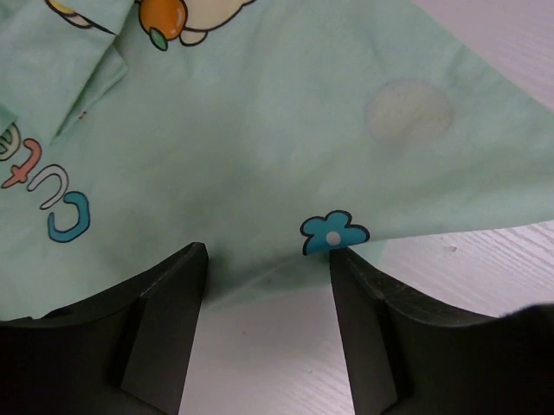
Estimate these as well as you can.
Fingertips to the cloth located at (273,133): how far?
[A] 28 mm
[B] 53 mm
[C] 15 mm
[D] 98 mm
B

